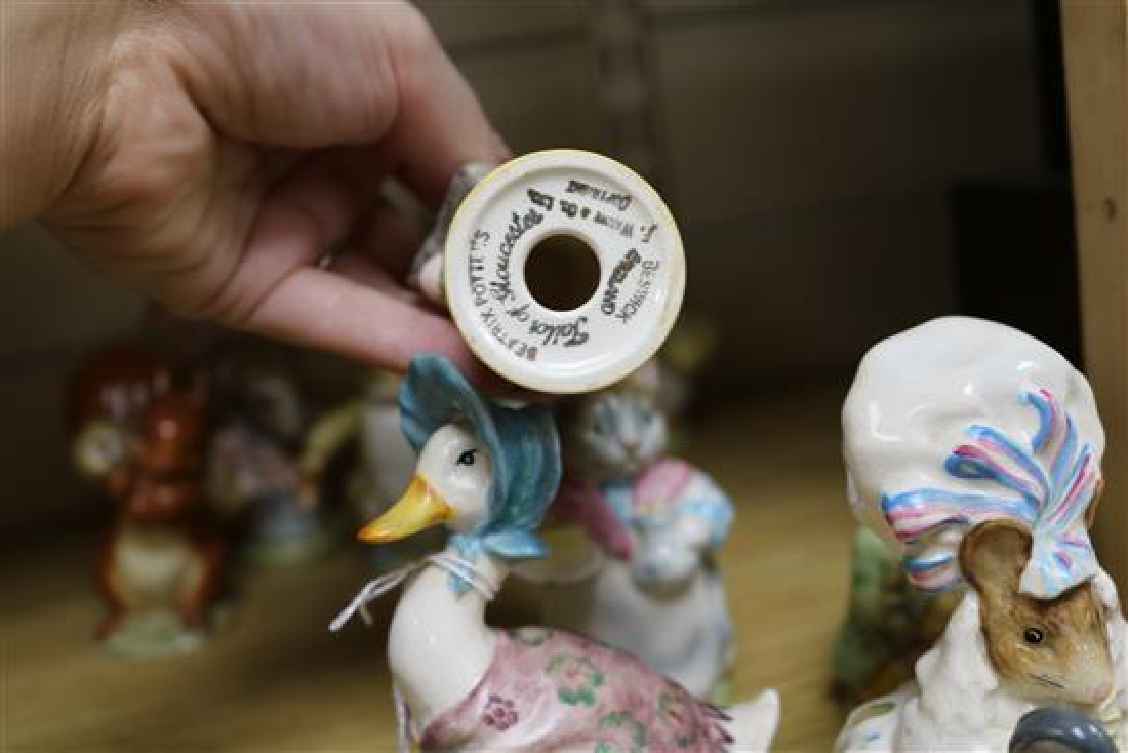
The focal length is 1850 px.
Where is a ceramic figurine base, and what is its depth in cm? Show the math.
Pixel: (511, 243)
Opposite edges: (435, 228), (679, 308)
Apparent size = sqrt((679 - 435)**2 + (308 - 228)**2) = 257 px
Real size ~ 4.4 cm
Depth = focal length * real size / apparent size = 1850 * 4.4 / 257 = 31.7 cm
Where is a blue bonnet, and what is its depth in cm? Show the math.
Pixel: (507, 454)
Opposite edges: (427, 353), (546, 552)
Apparent size = sqrt((546 - 427)**2 + (552 - 353)**2) = 232 px
Real size ~ 4.1 cm
Depth = focal length * real size / apparent size = 1850 * 4.1 / 232 = 32.7 cm
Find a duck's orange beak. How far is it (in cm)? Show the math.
Pixel: (409, 516)
Opposite edges: (361, 540), (441, 497)
Apparent size = sqrt((441 - 361)**2 + (540 - 497)**2) = 91 px
Real size ~ 1.6 cm
Depth = focal length * real size / apparent size = 1850 * 1.6 / 91 = 32.5 cm
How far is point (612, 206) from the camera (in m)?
0.314
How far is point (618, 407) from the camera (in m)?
0.376
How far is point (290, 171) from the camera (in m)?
0.408
